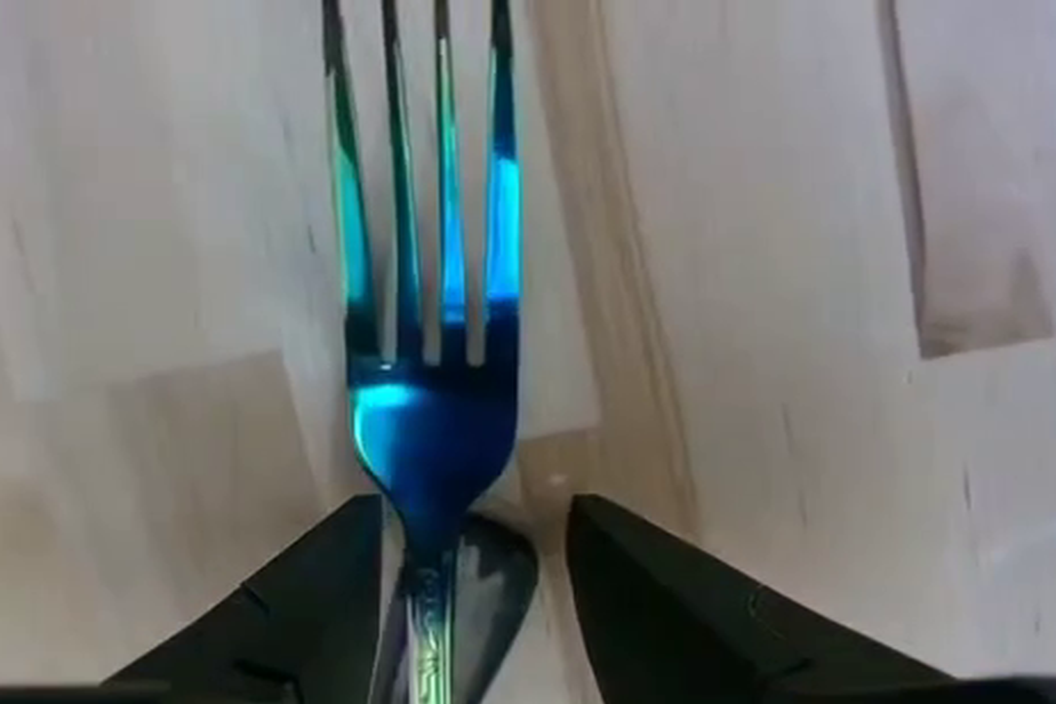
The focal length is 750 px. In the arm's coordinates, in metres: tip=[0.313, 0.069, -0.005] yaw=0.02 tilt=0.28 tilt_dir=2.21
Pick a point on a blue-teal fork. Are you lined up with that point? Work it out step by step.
Blue-teal fork: at (437, 430)
Where the gripper would land: (497, 536)
Offset right in the image ≈ -0.009 m
Offset up in the image ≈ 0.016 m
Image right, in the arm's axes = (cos(yaw), sin(yaw)) = (cos(0.02), sin(0.02)) = (1.000, 0.020)
Image up, in the arm's axes = (-sin(yaw), cos(yaw)) = (-0.020, 1.000)
Move = offset right * image right + offset up * image up = -0.009 * (1.000, 0.020) + 0.016 * (-0.020, 1.000) = (-0.009, 0.016) m
Goal = tip + move = (0.313, 0.069) + (-0.009, 0.016) = (0.304, 0.085) m
Length of the move = sqrt((-0.009)^2 + 0.016^2) = 0.018 m
Lined up (within 0.02 m)? 0.018 < 0.02, so yes
